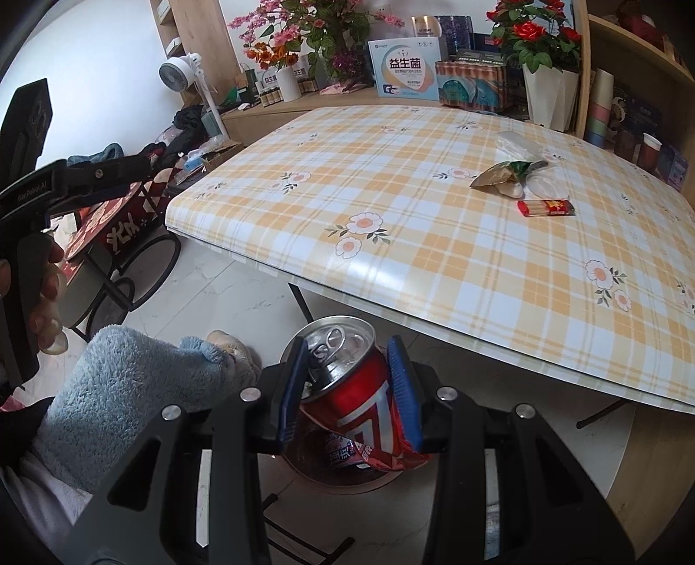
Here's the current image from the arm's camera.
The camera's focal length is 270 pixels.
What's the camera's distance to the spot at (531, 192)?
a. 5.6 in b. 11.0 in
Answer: b
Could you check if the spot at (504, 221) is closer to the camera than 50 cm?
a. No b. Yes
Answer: b
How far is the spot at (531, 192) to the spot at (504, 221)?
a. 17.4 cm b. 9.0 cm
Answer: b
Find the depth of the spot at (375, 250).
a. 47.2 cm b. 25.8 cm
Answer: b
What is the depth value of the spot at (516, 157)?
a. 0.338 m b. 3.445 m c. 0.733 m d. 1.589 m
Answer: a
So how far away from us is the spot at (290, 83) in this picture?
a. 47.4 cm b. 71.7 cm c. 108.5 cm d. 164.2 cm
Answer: c
